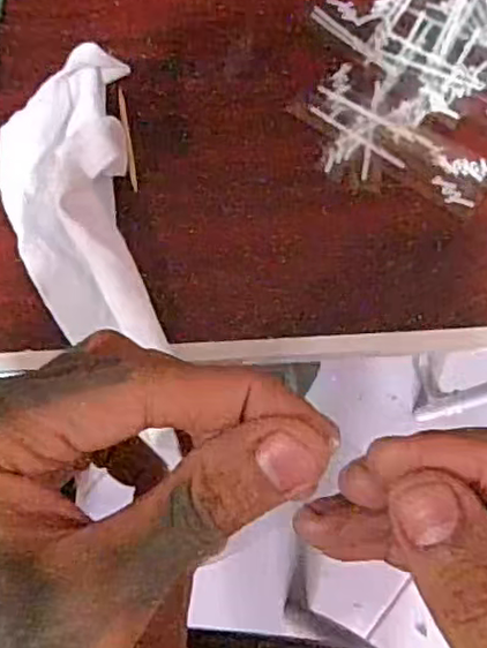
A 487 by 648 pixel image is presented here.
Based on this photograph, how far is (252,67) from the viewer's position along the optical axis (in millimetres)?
397

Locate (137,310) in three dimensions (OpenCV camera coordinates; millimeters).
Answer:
(-50, -6, 348)

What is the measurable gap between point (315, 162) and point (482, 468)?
23.5cm

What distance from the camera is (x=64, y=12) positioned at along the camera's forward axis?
39.4cm

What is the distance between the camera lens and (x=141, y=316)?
1.141ft

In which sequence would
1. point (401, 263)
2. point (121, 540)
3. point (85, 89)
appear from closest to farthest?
point (121, 540) → point (85, 89) → point (401, 263)

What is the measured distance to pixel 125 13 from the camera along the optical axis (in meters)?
0.399

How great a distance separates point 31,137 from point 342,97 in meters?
0.163

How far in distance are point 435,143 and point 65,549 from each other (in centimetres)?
30.2

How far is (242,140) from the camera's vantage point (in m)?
0.388

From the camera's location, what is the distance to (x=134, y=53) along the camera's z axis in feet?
1.286

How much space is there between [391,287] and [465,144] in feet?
0.281

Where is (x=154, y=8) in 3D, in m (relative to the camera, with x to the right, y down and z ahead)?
(-0.049, -0.173, 0.401)

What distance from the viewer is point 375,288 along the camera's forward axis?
1.253 ft

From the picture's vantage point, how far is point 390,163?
389mm

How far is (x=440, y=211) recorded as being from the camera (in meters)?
0.388

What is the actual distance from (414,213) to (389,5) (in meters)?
0.120

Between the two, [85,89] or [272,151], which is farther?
[272,151]

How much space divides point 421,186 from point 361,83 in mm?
64

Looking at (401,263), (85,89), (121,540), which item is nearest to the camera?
(121,540)

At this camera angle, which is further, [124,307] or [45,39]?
[45,39]

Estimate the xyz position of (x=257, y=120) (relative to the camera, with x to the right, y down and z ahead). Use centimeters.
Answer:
(0.7, -10.8, 39.1)

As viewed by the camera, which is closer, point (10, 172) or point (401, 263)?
point (10, 172)
